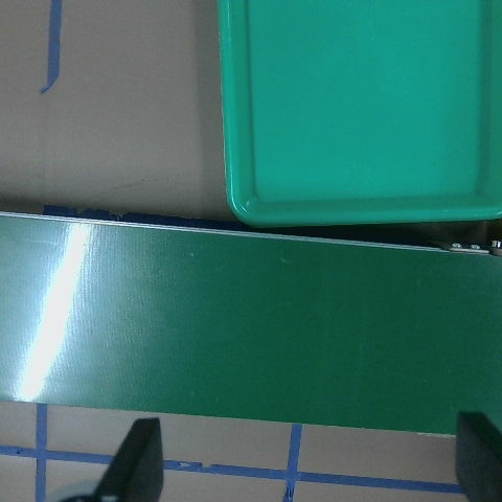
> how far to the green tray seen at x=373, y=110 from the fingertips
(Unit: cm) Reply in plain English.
32.7 cm, roughly.
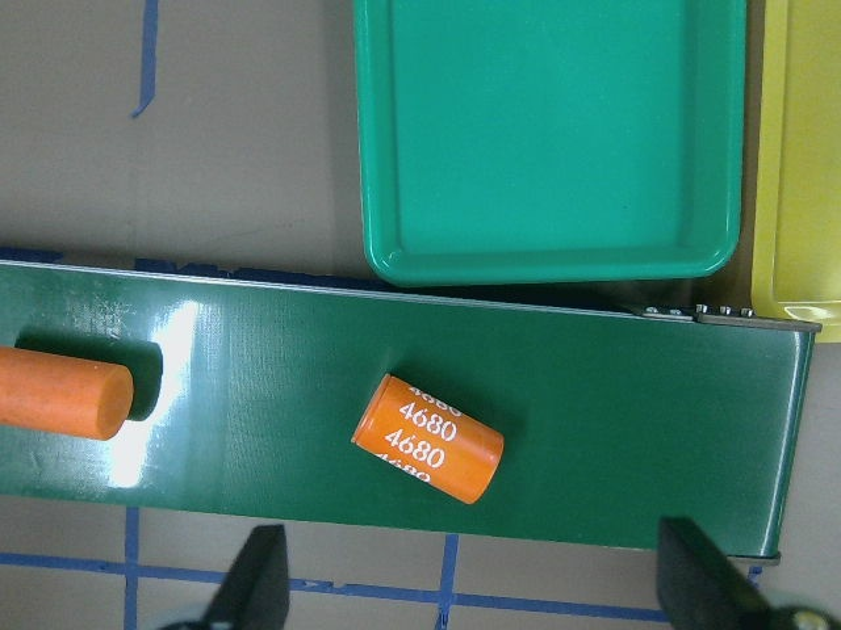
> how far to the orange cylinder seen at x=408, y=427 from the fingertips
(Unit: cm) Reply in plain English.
20.3 cm, roughly.
